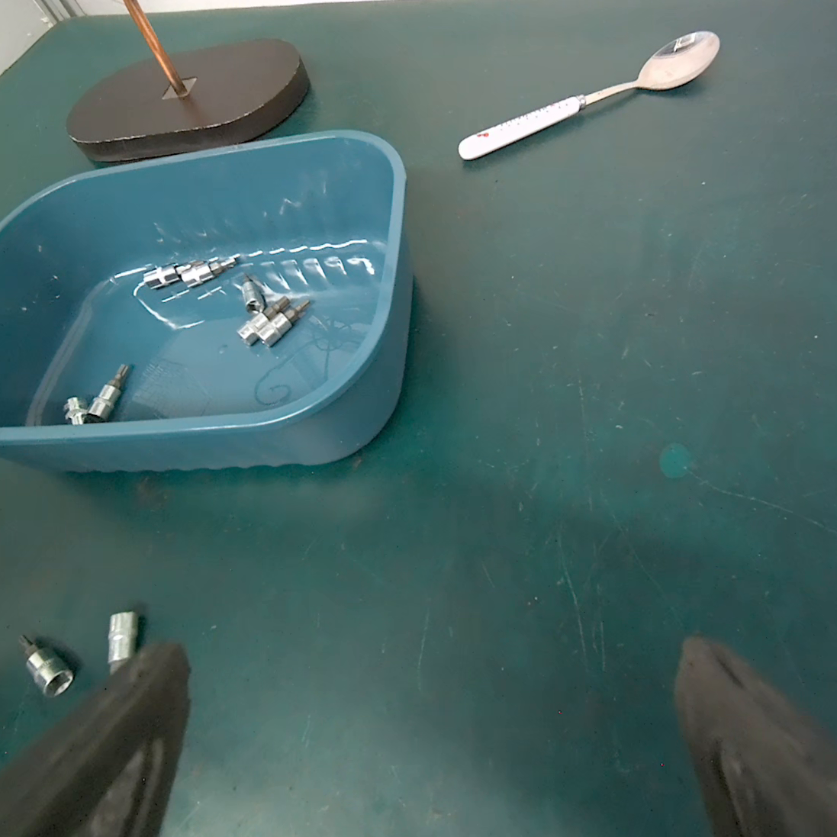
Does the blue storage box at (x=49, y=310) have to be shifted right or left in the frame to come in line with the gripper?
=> right
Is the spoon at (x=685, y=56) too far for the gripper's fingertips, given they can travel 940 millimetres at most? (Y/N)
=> N
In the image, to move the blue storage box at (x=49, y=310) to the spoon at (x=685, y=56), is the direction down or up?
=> up
